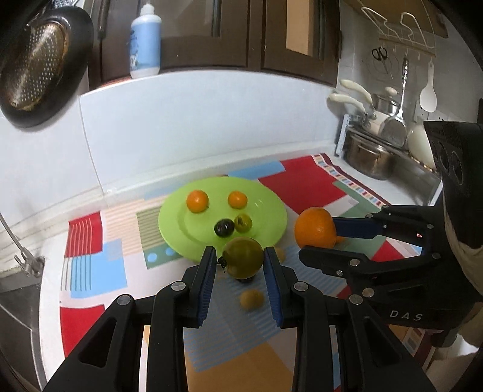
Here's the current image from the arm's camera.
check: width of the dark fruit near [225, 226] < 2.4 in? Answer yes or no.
Yes
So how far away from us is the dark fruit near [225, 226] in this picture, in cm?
27.1 cm
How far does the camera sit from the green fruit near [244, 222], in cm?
28.0 cm
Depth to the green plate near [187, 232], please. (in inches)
11.3 in
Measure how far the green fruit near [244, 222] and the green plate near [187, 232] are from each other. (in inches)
3.7 in
